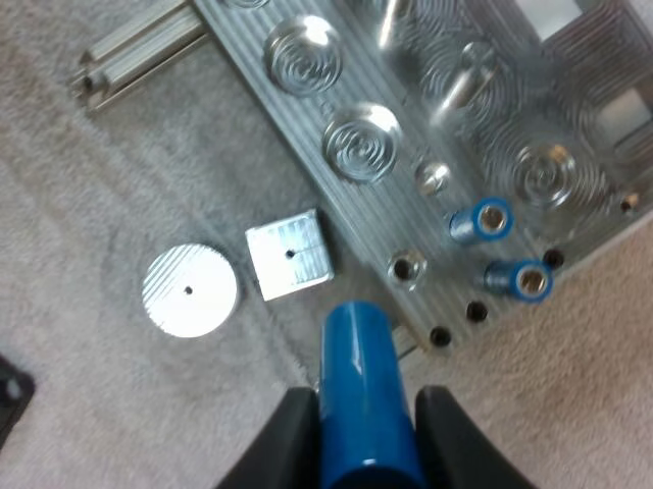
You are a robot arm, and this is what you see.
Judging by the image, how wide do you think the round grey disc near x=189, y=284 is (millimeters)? approx. 51 millimeters
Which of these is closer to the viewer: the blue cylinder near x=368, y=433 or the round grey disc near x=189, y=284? the blue cylinder
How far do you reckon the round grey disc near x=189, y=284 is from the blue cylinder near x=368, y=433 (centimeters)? approx. 26.0 centimeters
